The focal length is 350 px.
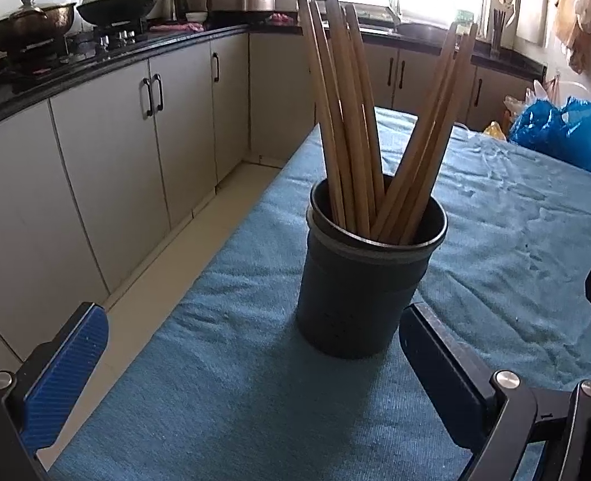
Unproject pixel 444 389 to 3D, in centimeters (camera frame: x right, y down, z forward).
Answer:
(4.1, 4.1, 8.2)

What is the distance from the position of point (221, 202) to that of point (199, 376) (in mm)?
1441

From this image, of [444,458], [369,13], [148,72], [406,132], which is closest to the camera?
[444,458]

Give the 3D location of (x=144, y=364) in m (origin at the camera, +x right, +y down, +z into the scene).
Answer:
(-0.097, 0.084, 0.203)

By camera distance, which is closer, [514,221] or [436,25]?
[514,221]

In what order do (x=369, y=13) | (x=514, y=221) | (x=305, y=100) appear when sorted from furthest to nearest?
1. (x=369, y=13)
2. (x=305, y=100)
3. (x=514, y=221)

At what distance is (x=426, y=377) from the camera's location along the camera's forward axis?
93mm

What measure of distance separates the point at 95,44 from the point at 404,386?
123.7 centimetres

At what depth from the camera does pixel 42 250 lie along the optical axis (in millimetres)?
705

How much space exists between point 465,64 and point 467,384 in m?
0.199

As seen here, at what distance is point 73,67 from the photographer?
661 millimetres

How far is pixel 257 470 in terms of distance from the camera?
0.529ft

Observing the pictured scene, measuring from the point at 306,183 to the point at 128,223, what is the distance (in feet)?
2.819

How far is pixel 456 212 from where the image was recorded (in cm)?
37.5

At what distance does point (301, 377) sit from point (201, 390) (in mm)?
63

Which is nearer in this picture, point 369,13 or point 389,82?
point 389,82

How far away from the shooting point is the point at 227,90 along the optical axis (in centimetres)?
141.9

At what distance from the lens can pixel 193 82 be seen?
114.7 centimetres

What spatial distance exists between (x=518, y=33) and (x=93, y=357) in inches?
81.87

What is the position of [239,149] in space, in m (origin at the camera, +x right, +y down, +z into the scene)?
(-0.291, -0.477, 1.749)

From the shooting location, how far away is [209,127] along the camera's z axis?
1.376m

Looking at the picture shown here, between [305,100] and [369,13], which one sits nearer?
[305,100]

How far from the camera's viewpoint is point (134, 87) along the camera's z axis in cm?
86.6
